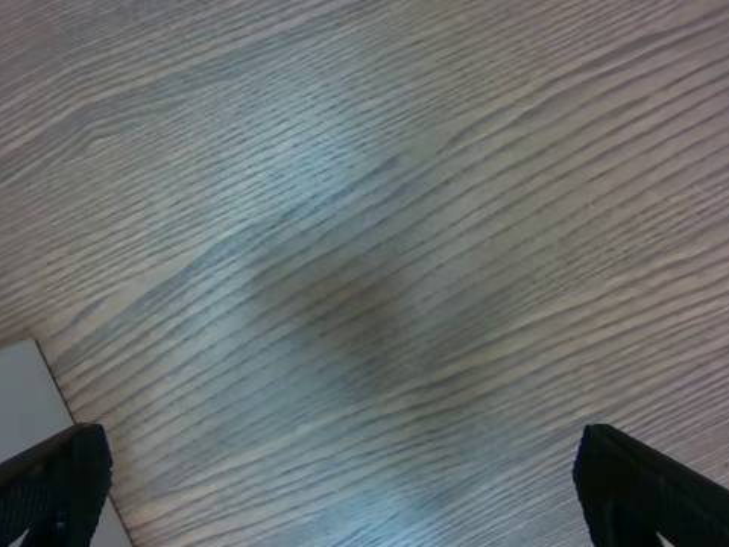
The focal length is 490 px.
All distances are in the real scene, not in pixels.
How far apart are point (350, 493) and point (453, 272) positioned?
0.146 m

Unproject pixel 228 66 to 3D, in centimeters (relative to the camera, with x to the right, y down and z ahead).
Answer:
(-7.7, -11.7, 27.2)

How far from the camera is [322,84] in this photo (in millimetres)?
277

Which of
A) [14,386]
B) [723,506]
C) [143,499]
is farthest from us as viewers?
[143,499]

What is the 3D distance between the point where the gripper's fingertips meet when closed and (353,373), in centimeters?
19.8

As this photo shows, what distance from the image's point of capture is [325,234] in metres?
0.284

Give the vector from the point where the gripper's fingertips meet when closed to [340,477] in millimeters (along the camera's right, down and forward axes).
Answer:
(-8, 88, 200)

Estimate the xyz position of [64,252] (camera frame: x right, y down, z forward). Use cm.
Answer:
(-17.3, -1.2, 27.2)

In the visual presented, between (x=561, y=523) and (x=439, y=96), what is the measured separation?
267 millimetres

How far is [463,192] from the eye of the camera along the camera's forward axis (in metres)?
0.288

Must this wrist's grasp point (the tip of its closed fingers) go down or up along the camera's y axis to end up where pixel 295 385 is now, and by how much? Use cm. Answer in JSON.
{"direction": "down", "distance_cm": 3.1}

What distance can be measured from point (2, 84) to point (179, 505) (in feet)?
0.866

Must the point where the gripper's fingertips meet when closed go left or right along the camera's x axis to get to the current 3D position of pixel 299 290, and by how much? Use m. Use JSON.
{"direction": "left", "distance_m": 0.032}

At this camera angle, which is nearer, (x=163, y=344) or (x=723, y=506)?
(x=723, y=506)

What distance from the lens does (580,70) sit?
11.37 inches

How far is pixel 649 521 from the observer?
77 millimetres

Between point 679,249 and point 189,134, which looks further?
point 679,249

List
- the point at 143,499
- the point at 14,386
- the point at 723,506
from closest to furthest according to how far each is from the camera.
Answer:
1. the point at 723,506
2. the point at 14,386
3. the point at 143,499

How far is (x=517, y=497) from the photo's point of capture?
0.305 metres

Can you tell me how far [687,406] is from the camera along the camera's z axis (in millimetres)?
309

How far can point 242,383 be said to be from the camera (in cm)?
28.6

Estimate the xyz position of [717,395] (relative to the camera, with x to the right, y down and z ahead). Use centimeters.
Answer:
(21.4, 7.4, 31.0)

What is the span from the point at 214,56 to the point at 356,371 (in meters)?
0.197

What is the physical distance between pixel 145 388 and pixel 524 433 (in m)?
0.228

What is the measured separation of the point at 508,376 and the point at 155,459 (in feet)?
0.707

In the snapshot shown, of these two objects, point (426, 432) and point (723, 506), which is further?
point (426, 432)

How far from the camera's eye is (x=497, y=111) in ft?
0.940
